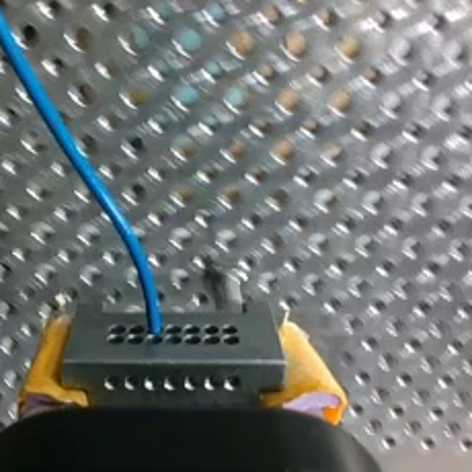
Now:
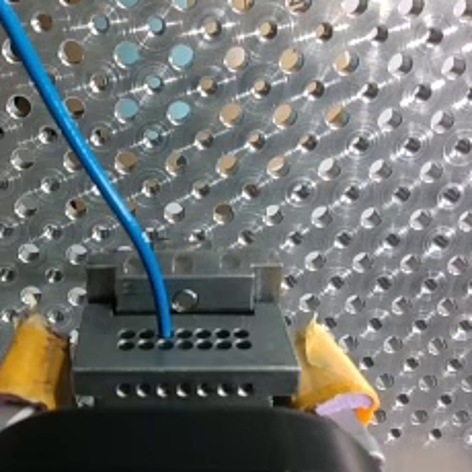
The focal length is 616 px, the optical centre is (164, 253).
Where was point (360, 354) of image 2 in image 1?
[357, 368]
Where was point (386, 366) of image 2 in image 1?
[383, 381]
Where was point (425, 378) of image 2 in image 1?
[420, 394]
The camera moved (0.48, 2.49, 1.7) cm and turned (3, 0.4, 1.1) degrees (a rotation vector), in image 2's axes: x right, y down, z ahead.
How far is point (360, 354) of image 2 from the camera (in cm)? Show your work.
Match in image 1: (357, 368)
Lens distortion: small
Without the rotation = (357, 368) rotated by (-3, -0.4, -1.1) degrees = (357, 398)
Parallax in y = 398 − 354 = 44 px
Pixels from centre = 398 − 253 = 145 px
Depth = (focal length × move down − pixels from centre × move ahead) ÷ parallax = (616 × 2.49 − 145 × 1.7) ÷ 44 = (1533.84 − 246.5) ÷ 44 = 1287.34 ÷ 44 = 29.3 cm
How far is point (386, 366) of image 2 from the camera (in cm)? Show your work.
Match in image 1: (383, 381)
Lens distortion: small
Without the rotation = (383, 381) rotated by (-3, -0.4, -1.1) degrees = (384, 410)
Parallax in y = 410 − 366 = 44 px
Pixels from centre = 410 − 253 = 157 px
Depth = (focal length × move down − pixels from centre × move ahead) ÷ parallax = (616 × 2.49 − 157 × 1.7) ÷ 44 = (1533.84 − 266.9) ÷ 44 = 1266.94 ÷ 44 = 28.8 cm
